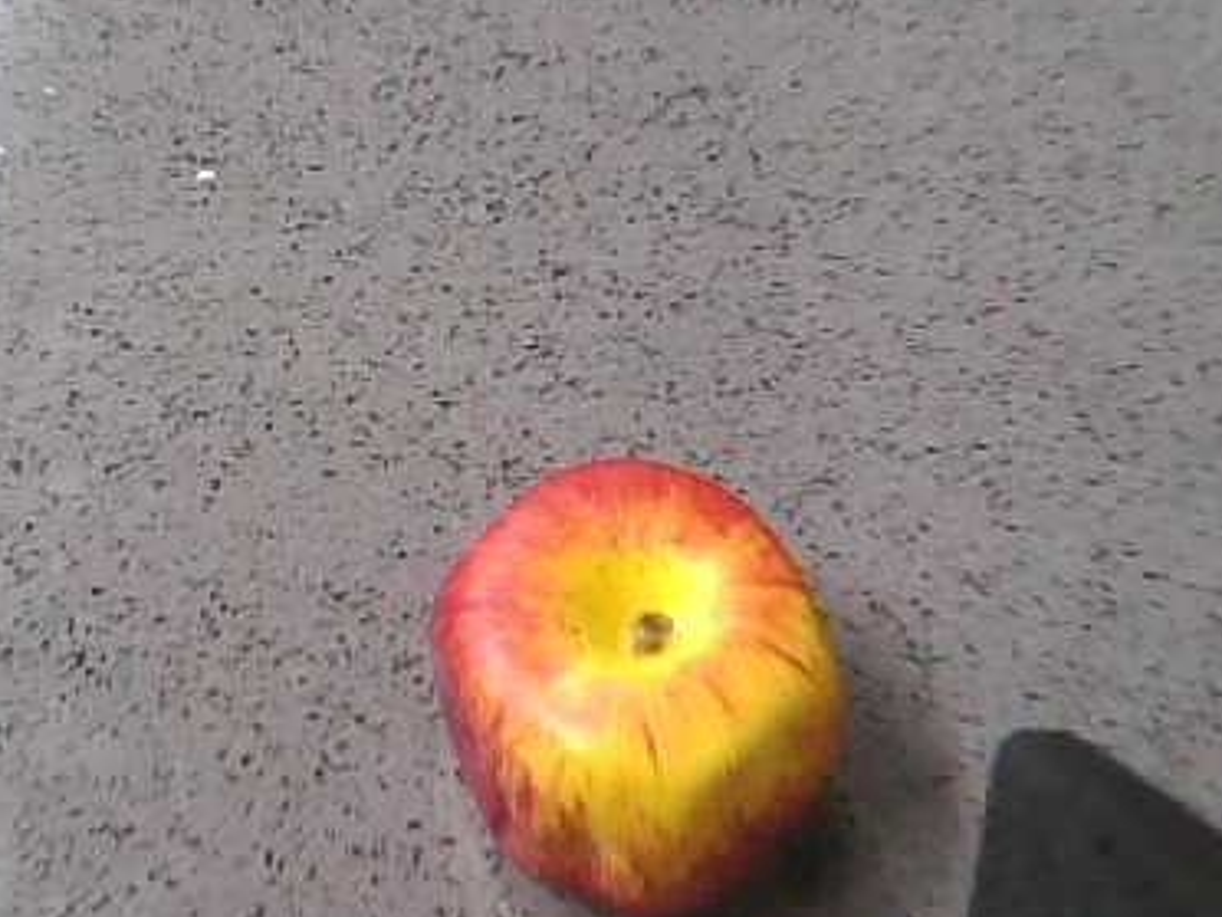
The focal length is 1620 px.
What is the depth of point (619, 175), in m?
0.41
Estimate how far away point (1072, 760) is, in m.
0.11
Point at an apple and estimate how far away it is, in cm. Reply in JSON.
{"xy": [635, 658], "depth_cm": 26.6}
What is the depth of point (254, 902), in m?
0.31
